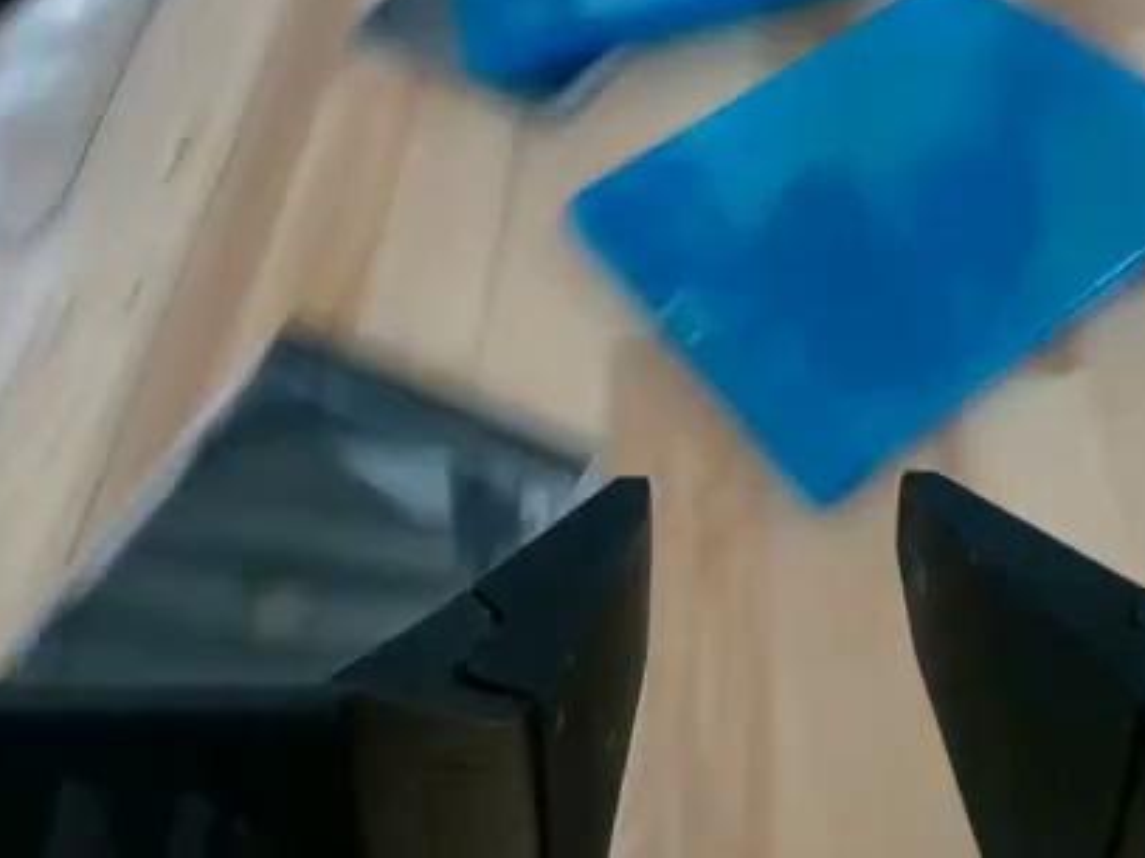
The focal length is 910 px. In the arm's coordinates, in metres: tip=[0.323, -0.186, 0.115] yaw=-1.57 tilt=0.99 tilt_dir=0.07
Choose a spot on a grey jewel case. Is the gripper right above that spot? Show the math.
Grey jewel case: pixel (299, 535)
Where the gripper would land: (811, 771)
Gap right in the image ≈ -0.143 m
Gap up in the image ≈ 0.067 m
Image right, in the arm's axes = (cos(yaw), sin(yaw)) = (cos(-1.57), sin(-1.57)) = (0.001, -1.000)
Image up, in the arm's axes = (-sin(yaw), cos(yaw)) = (1.000, 0.001)
Move = gap right × image right + gap up × image up = -0.143 × (0.001, -1.000) + 0.067 × (1.000, 0.001) = (0.067, 0.143) m
New position = tip + move = (0.323, -0.186) + (0.067, 0.143) = (0.390, -0.043) m
Length of the move = √(0.067² + 0.143²) = 0.158 m
Lined up (within 0.02 m)? 0.158 ≥ 0.02, so no
